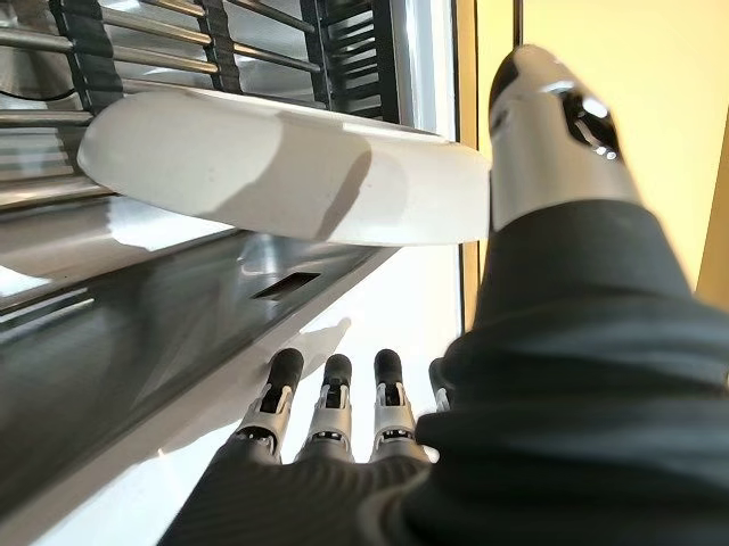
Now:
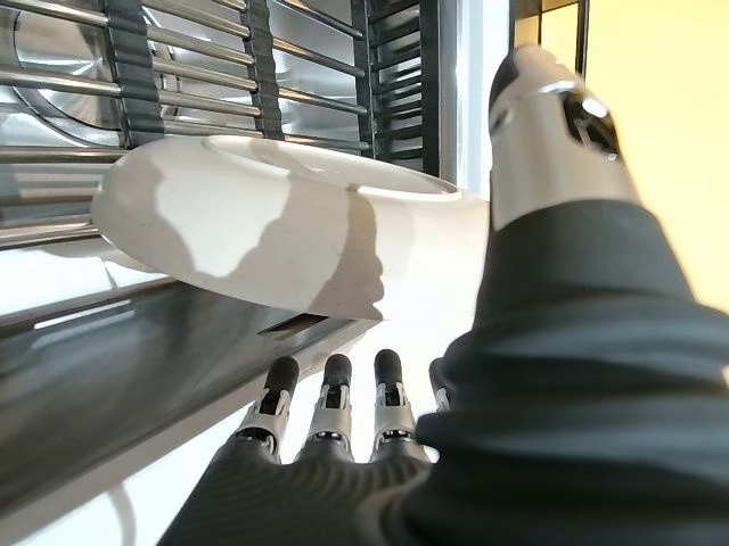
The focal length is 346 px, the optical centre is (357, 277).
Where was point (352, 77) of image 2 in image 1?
[301, 33]
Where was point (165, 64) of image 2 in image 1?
[115, 15]
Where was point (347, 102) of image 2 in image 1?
[300, 60]
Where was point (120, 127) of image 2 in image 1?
[73, 88]
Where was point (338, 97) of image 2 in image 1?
[290, 53]
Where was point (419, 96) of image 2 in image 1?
[373, 52]
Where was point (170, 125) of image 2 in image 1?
[127, 84]
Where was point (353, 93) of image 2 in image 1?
[304, 50]
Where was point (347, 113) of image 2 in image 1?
[301, 71]
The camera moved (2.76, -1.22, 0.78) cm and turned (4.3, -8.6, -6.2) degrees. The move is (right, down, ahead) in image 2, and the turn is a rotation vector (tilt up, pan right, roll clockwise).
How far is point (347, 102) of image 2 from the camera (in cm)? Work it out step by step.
Match in image 1: (300, 60)
Lens distortion: small
Corrected for the turn = (300, 60) rotated by (-4.3, 8.6, 6.2) degrees = (375, 94)
Shift in x = 375 − 347 = 28 px
Pixels from centre = 375 − 357 = 18 px
Depth = (focal length × move right − pixels from centre × move ahead) / shift = (346 × 2.76 − 18 × 0.78) / 28 = (954.96 − 14.04) / 28 = 940.92 / 28 = 33.6 cm
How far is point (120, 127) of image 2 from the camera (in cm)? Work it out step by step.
Match in image 1: (73, 88)
Lens distortion: small
Corrected for the turn = (73, 88) rotated by (-4.3, 8.6, 6.2) degrees = (176, 113)
Shift in x = 176 − 120 = 56 px
Pixels from centre = 176 − 357 = -181 px
Depth = (focal length × move right − pixels from centre × move ahead) / shift = (346 × 2.76 − (-181) × 0.78) / 56 = (954.96 − (-141.18)) / 56 = 1096.14 / 56 = 19.6 cm
